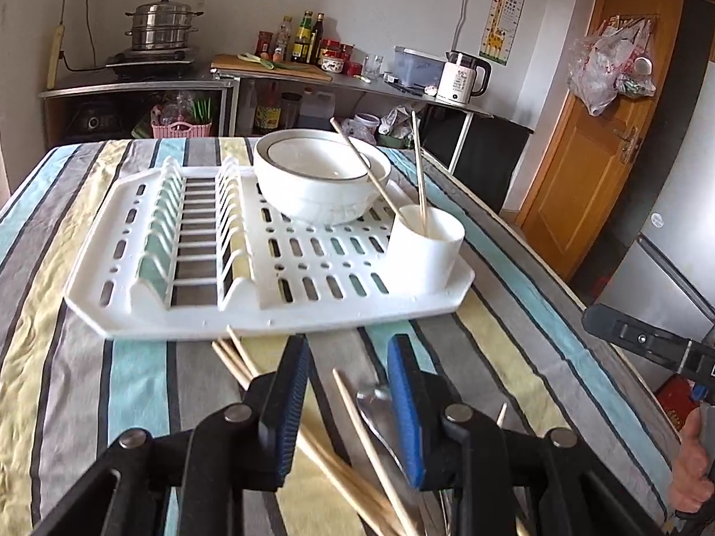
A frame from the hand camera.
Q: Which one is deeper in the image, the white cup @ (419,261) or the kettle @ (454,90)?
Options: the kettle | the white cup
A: the kettle
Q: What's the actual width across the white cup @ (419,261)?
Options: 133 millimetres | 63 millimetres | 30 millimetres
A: 63 millimetres
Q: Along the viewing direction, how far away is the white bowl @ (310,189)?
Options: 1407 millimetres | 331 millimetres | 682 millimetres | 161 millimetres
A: 331 millimetres
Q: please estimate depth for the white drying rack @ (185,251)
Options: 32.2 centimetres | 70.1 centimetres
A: 32.2 centimetres
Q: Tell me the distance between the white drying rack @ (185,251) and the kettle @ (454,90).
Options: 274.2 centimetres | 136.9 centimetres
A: 136.9 centimetres
